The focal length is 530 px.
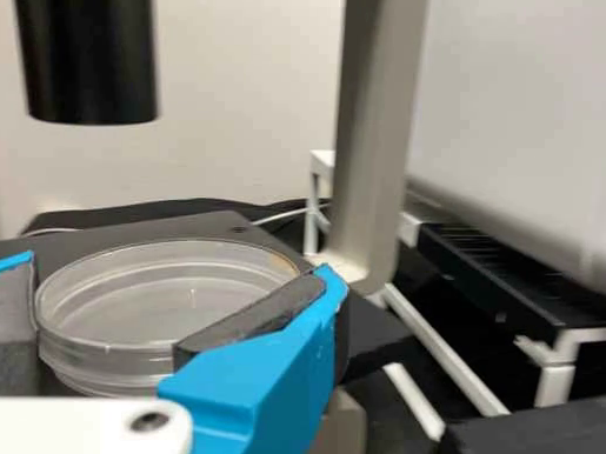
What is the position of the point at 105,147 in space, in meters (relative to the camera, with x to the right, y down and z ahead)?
(-0.293, -0.118, 0.804)

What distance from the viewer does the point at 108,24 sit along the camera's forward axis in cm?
16.8

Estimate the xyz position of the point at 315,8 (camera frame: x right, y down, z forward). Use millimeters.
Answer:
(20, -337, 823)

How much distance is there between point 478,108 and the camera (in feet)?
1.139

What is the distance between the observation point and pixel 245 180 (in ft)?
2.886

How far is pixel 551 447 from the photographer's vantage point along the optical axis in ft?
0.595

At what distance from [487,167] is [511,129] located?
0.032m

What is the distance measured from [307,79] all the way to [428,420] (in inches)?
23.30

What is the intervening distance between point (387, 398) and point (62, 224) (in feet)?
1.748

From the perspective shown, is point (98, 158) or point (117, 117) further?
point (98, 158)

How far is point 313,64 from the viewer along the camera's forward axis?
0.850 meters

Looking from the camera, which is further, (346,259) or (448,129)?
(448,129)

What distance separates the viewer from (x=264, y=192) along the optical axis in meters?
0.896

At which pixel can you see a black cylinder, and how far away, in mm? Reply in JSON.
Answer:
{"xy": [84, 51], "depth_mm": 169}

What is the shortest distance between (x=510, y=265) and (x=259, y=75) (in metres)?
0.587

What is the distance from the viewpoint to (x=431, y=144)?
40.6 centimetres

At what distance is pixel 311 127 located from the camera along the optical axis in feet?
2.897

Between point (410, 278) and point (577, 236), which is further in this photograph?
point (410, 278)
